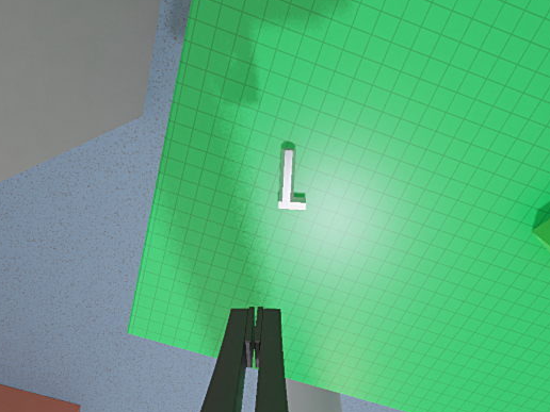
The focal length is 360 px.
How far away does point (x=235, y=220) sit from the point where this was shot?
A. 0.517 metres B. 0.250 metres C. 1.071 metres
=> B
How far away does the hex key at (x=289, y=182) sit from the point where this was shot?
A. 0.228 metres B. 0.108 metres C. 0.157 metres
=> A
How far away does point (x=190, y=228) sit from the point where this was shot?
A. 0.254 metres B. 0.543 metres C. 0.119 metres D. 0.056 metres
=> A
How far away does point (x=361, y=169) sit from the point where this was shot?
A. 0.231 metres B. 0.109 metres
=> A
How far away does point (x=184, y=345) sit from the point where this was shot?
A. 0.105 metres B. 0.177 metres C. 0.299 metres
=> C
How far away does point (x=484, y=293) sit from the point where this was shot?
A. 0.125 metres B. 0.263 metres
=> B
